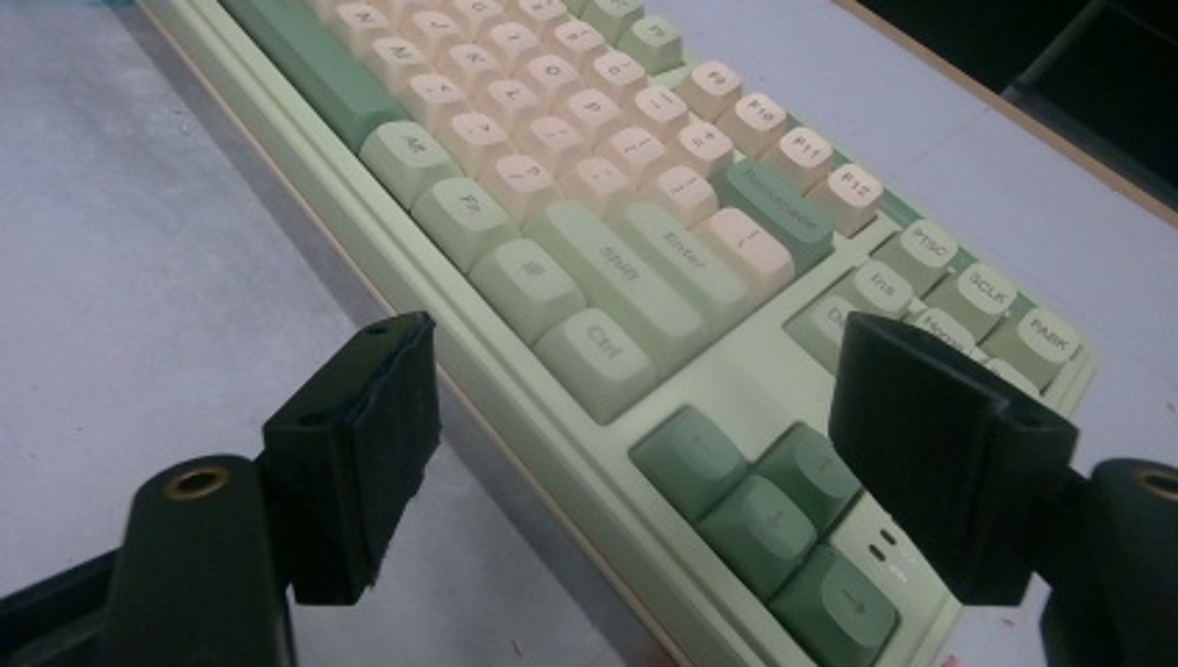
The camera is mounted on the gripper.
### If a tracker's offset is estimated x minus true x (rightward positive), and it put the estimate on the green space bar when the truth was the Ctrl key at (x=587, y=351), is the offset negative or positive?
Negative

### If the box drawn around the green space bar is expanded until it covers the Ctrl key at (x=587, y=351) too, which vertical edge of the box stays where it was, the right or left one?
Left

